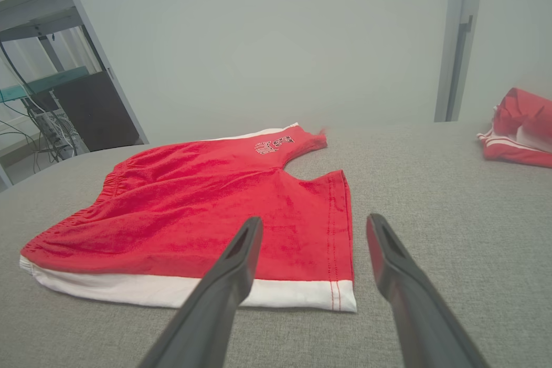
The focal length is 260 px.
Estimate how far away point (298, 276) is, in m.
0.19
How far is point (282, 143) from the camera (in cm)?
40.4
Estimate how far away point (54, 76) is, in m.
1.11
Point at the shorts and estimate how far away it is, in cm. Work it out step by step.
Position in the image: (211, 210)
Edges: (77, 211), (351, 218)
Size in the image = sqrt((351 - 77)^2 + (218 - 211)^2) = 274 px
Real size: about 28.0 cm
Distance = focal length * real size / size in the image = 260 * 28.0 / 274 = 26.6 cm
